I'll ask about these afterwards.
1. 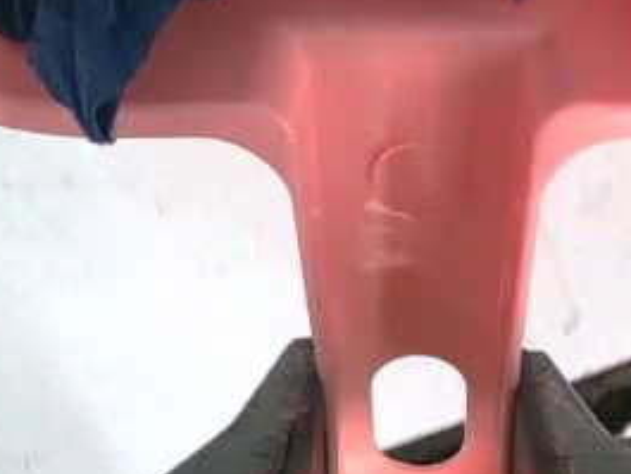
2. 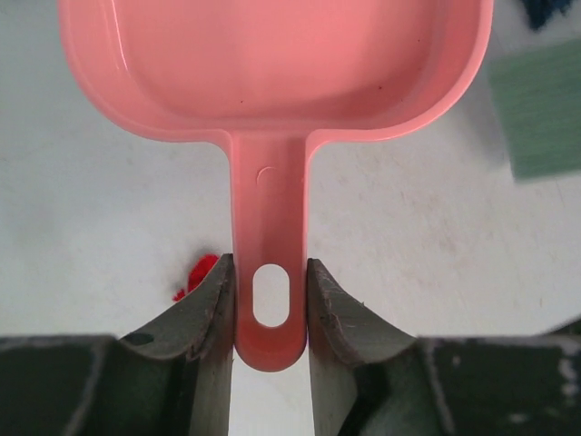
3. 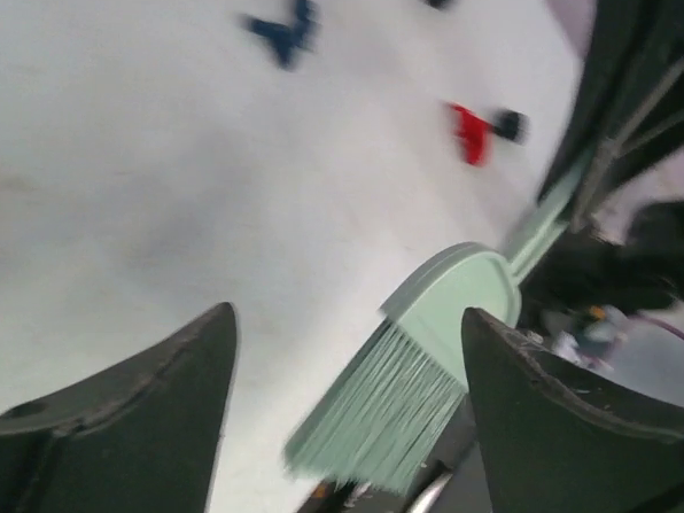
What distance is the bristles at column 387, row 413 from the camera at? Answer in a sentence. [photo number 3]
Looking through the camera, the bristles at column 387, row 413 are about 0.203 meters away.
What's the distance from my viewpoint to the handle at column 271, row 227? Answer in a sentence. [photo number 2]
The image puts the handle at column 271, row 227 at a depth of 0.128 meters.
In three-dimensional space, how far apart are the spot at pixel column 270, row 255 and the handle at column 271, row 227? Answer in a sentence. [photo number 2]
Taking depth into account, the spot at pixel column 270, row 255 and the handle at column 271, row 227 are 0.010 meters apart.
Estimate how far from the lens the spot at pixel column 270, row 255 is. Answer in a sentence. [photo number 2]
Along the camera's viewing axis, the spot at pixel column 270, row 255 is 0.131 meters out.
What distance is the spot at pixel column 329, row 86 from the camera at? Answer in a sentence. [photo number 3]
The distance between the camera and the spot at pixel column 329, row 86 comes out to 0.406 meters.
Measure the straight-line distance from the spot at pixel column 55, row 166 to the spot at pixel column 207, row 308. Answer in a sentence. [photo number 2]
The straight-line distance between the spot at pixel column 55, row 166 and the spot at pixel column 207, row 308 is 0.270 meters.
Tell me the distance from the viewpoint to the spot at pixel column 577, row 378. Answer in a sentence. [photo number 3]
Along the camera's viewing axis, the spot at pixel column 577, row 378 is 0.091 meters out.
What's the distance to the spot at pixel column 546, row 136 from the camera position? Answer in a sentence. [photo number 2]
The spot at pixel column 546, row 136 sits 0.266 meters from the camera.
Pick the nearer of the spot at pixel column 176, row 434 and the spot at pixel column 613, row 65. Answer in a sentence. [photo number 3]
Looking at the spot at pixel column 176, row 434 and the spot at pixel column 613, row 65, what sits nearer the lens is the spot at pixel column 176, row 434.
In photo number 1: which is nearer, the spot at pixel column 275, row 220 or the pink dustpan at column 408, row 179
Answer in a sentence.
In the depth comparison of the spot at pixel column 275, row 220 and the pink dustpan at column 408, row 179, the closer one is the pink dustpan at column 408, row 179.
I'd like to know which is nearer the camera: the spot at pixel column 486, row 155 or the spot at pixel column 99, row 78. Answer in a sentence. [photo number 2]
Between the spot at pixel column 99, row 78 and the spot at pixel column 486, row 155, the nearer to the camera turns out to be the spot at pixel column 99, row 78.
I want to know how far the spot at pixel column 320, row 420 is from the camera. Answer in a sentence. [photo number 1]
From the lens, the spot at pixel column 320, row 420 is about 0.119 meters away.
